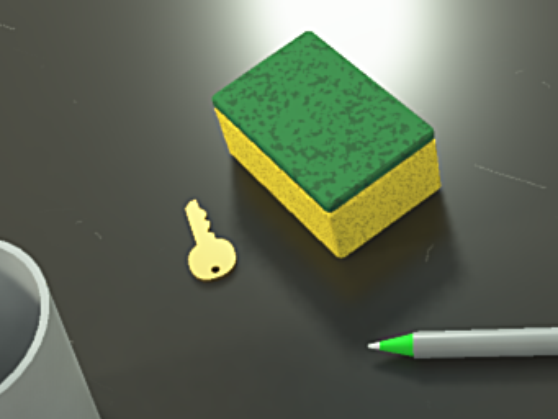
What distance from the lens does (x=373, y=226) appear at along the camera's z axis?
515mm

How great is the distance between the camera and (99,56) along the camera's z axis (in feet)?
2.039

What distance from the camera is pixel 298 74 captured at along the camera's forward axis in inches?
20.93

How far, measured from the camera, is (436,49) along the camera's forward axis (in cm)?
57.8

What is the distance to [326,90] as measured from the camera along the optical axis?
0.523m

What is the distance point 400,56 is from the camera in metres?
0.580

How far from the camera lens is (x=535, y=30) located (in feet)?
1.882

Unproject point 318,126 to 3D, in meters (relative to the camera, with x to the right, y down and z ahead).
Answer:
(0.016, -0.035, 0.512)

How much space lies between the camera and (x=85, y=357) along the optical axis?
512 millimetres

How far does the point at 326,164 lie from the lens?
1.637 ft
